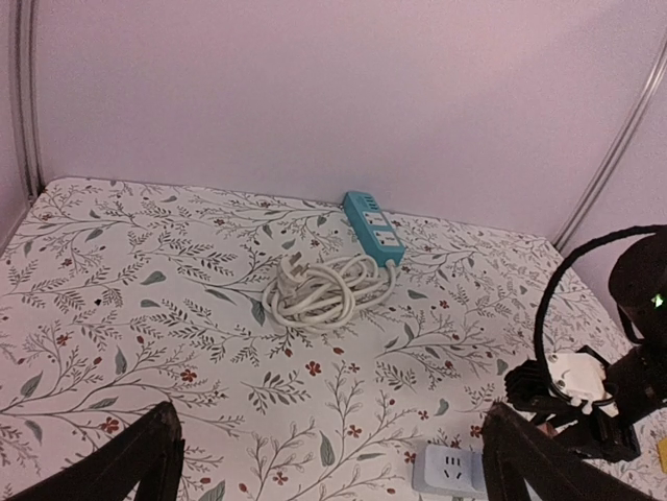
Operator: Would pulling the floral table cover @ (132,282) to the right bring it closer to the centre of the photo?
A) yes
B) no
Robot: A) yes
Operator: If the photo were flipped horizontally, which side would the floral table cover @ (132,282) be on, right or left?
A) right
B) left
Robot: A) right
